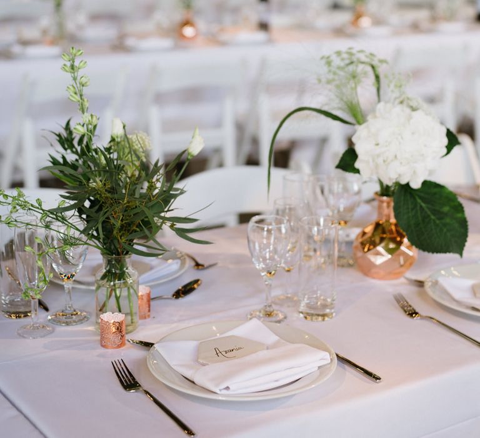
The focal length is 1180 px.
> Could you tell me whether the rose gold faceted vase at <384, 246> would fit into a gap 0.063 metres wide? Yes or no?
no
> I'm wondering whether the flower arrangement at <392, 146> is less wide than 0.2 metres. Yes or no?
no
> Let me know the length of the rose gold faceted vase at <384, 246>. Give it in meters. Tell me briefly.
Roughly 0.14 metres.
> Along whichever side is longest, how long is the wine glass at <32, 273> (meters)? Tell me briefly.
Approximately 0.19 metres.
